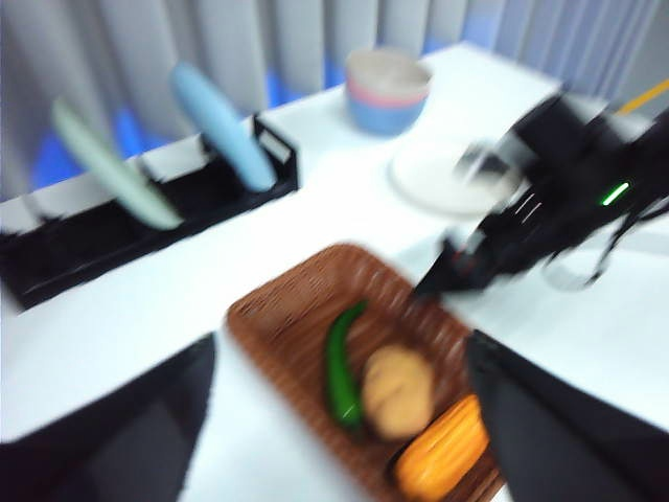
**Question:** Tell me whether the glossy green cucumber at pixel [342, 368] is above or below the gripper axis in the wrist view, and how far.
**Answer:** Down 0.218 m.

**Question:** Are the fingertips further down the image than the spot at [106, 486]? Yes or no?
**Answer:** No.

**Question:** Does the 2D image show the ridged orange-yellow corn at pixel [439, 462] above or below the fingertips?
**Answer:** Below.

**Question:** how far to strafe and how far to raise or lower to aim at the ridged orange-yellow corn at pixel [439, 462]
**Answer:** Right 0.082 m, down 0.238 m.

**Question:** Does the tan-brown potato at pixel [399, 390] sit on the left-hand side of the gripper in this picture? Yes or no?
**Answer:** No.

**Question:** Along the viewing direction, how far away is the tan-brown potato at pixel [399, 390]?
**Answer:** 0.445 m.

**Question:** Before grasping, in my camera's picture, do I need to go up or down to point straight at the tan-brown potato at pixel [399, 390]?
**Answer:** Down.

